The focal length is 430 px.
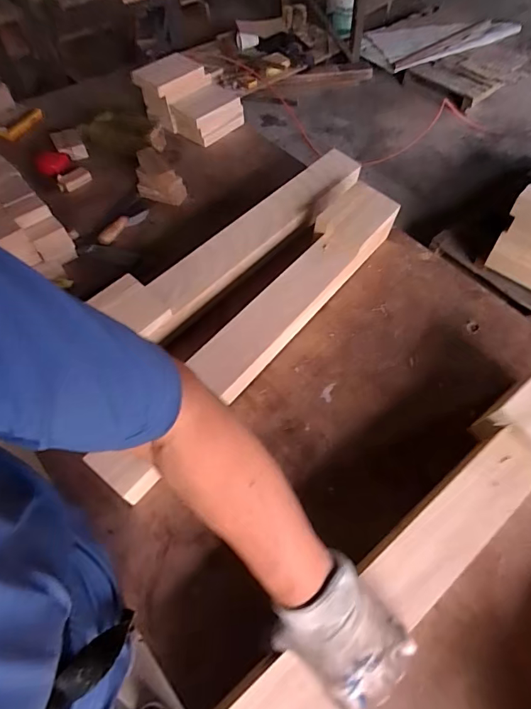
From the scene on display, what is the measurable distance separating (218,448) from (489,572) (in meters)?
0.495

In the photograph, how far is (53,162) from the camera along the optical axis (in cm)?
113.0

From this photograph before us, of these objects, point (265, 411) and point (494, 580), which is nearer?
point (494, 580)

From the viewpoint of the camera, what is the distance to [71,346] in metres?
0.251

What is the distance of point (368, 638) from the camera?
1.460 ft

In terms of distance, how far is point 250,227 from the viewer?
0.873 m

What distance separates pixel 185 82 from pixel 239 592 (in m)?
1.188

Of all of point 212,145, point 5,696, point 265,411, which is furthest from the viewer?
point 212,145

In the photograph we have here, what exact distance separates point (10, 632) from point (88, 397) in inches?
6.01

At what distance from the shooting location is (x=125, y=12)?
1.928 metres

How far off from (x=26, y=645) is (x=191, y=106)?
1.179 metres

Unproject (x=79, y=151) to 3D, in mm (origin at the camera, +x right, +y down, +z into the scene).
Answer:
(-481, -533, 1147)

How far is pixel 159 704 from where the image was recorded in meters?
1.165

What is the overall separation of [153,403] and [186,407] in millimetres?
31

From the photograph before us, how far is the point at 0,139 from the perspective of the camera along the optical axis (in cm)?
119.5

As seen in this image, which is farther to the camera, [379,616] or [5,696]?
[379,616]

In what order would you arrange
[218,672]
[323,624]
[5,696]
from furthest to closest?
[218,672] > [323,624] > [5,696]

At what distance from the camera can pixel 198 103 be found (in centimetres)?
112.8

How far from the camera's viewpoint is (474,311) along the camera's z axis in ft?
2.744

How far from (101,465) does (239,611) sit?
10.75 inches

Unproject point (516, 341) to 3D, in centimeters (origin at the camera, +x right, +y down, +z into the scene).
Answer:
(48.9, -2.6, 79.3)

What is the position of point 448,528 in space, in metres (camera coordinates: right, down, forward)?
(0.242, 0.226, 0.554)

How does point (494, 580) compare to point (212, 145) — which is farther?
point (212, 145)
